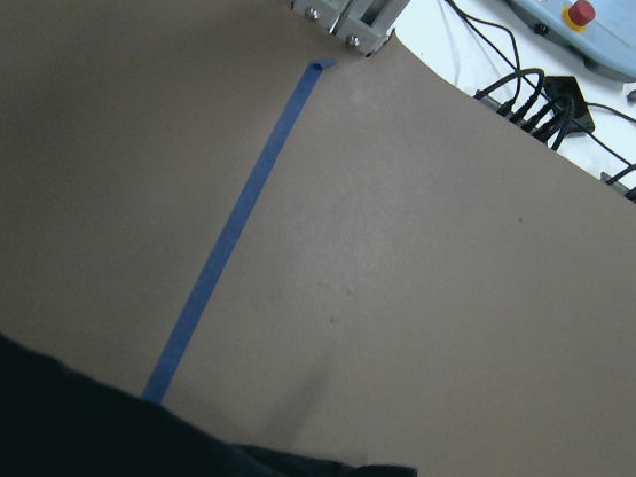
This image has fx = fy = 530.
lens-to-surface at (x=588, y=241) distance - 41.0 centimeters
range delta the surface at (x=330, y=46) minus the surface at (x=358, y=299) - 4.9 centimeters
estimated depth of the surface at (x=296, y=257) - 30.9 centimeters
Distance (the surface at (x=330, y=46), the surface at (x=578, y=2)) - 40.6 centimeters
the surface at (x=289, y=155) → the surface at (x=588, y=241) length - 24.9 centimeters
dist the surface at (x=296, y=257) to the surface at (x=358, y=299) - 4.5 centimeters
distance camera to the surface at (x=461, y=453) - 31.1 centimeters
